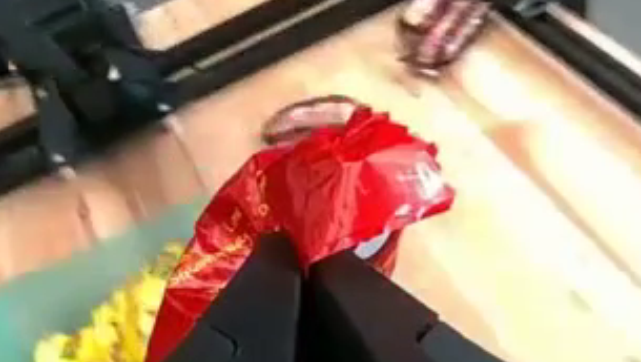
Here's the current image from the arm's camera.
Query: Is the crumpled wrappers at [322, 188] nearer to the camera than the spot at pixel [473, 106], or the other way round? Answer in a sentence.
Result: The crumpled wrappers at [322, 188] is closer to the camera.
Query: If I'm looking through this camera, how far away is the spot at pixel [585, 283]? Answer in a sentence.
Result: I'd estimate 45.7 centimetres.
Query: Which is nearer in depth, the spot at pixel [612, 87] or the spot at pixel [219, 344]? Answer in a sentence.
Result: The spot at pixel [219, 344] sits closer.
